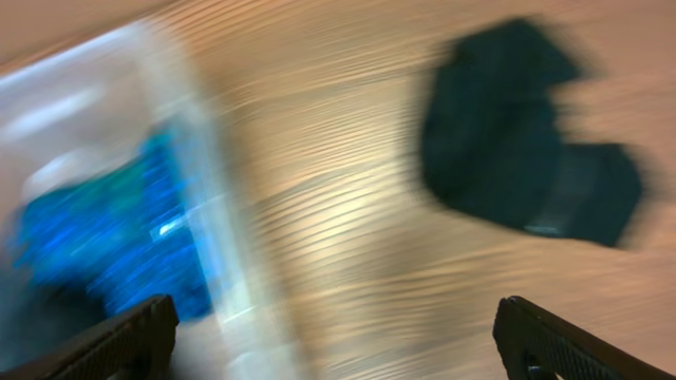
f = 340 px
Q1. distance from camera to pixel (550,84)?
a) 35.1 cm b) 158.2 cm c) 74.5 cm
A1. a) 35.1 cm

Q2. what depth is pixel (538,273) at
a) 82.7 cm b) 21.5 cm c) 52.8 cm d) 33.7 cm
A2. d) 33.7 cm

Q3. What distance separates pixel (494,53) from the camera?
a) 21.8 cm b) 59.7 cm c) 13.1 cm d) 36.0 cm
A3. d) 36.0 cm

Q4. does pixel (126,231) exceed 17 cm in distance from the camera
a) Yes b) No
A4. a) Yes

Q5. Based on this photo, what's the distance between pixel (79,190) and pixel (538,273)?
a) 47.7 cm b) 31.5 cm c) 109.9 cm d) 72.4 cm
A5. a) 47.7 cm

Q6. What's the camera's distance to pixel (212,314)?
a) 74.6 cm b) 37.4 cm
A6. b) 37.4 cm

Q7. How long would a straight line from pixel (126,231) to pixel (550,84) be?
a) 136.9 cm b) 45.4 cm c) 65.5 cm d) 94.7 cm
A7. b) 45.4 cm

